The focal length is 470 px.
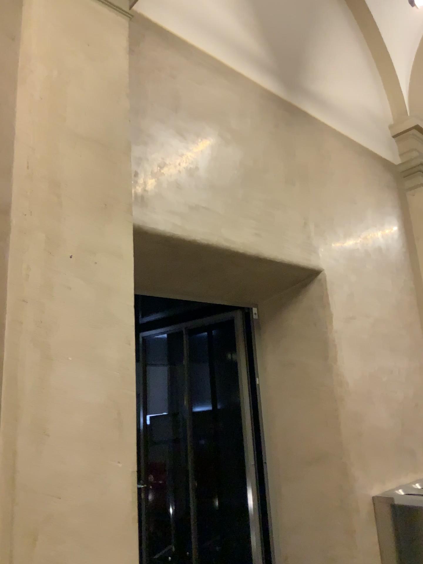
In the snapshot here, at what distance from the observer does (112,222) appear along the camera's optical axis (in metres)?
2.31

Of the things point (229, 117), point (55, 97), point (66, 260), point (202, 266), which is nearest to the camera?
point (66, 260)

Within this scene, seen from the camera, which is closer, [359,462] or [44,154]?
[44,154]

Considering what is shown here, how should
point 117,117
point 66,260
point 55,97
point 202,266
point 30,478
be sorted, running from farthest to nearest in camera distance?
1. point 202,266
2. point 117,117
3. point 55,97
4. point 66,260
5. point 30,478

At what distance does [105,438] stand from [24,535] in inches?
17.8

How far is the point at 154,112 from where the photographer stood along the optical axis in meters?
2.92

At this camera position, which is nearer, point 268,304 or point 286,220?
point 286,220

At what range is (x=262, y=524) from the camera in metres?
3.58

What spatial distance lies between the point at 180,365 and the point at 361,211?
228 centimetres

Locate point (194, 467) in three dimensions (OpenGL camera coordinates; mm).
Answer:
(-147, -1686, -4121)

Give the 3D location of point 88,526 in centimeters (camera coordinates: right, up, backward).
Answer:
(-49, -100, -186)

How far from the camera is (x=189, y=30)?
3.36 m

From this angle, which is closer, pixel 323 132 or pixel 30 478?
pixel 30 478

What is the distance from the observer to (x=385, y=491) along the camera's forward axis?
137 inches

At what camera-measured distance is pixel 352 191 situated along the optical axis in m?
4.48

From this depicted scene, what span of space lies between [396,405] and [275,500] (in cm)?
133

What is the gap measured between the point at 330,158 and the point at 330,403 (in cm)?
221

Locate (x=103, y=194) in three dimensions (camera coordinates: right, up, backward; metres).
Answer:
(-0.53, 0.41, -2.32)

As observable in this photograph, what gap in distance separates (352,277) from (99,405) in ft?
9.06

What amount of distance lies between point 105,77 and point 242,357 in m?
2.43

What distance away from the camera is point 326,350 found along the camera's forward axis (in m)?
3.66

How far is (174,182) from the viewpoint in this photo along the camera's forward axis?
114 inches

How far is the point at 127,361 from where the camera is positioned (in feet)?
7.09
